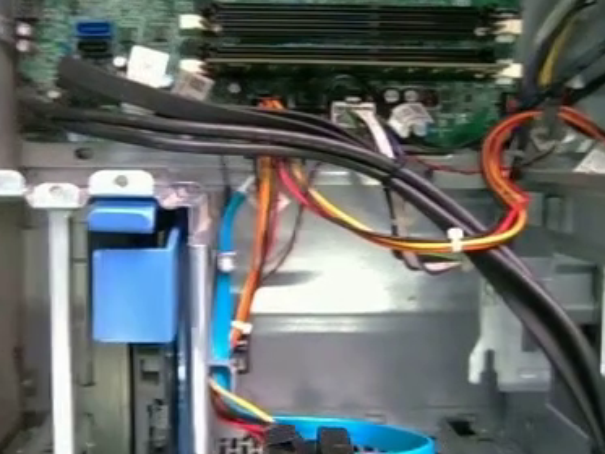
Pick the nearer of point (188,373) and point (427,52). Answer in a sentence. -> Between point (188,373) and point (427,52), the one more in the foreground is point (188,373).
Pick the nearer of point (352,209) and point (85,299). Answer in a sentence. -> Between point (352,209) and point (85,299), the one more in the foreground is point (85,299).
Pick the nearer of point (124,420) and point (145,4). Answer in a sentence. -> Between point (124,420) and point (145,4), the one more in the foreground is point (124,420).
